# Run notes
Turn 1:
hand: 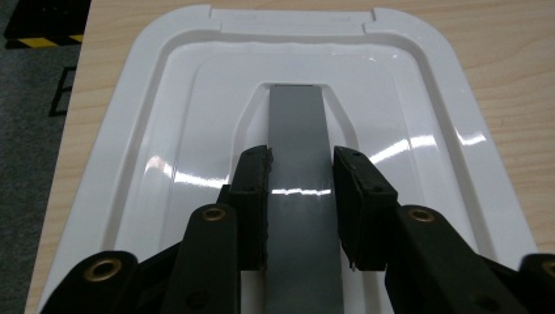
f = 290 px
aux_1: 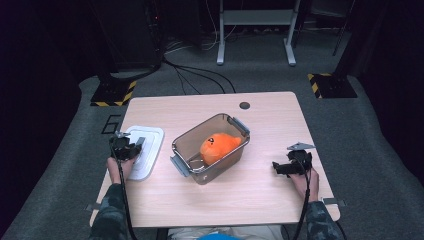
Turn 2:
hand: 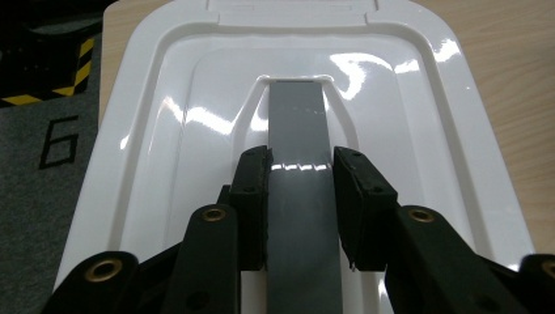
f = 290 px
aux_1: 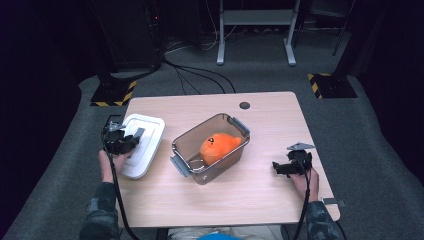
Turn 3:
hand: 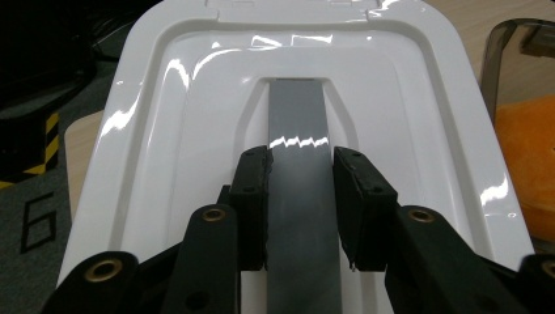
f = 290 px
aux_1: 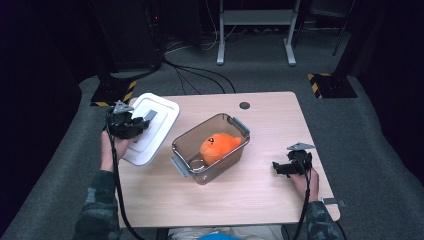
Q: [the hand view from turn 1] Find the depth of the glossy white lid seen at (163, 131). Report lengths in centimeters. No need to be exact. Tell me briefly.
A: I'd say 13 cm.
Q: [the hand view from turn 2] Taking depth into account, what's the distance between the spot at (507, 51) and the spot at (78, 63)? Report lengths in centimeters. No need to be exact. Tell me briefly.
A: It comes to 142 cm.
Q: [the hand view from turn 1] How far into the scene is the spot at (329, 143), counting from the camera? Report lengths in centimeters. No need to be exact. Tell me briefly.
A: The spot at (329, 143) sits about 11 cm away.
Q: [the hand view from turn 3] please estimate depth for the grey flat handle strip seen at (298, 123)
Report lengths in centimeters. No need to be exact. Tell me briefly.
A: Looks like 11 cm.
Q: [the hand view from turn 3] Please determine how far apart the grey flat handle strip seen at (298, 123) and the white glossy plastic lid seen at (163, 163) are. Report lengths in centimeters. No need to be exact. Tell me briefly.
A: Approximately 5 cm.
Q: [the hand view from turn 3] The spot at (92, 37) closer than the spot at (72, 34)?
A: no
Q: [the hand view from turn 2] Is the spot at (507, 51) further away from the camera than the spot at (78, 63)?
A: no
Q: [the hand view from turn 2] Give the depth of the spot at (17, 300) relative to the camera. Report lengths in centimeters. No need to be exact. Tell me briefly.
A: 72 cm.
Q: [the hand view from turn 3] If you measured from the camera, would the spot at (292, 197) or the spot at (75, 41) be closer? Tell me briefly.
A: The closer one is the spot at (292, 197).
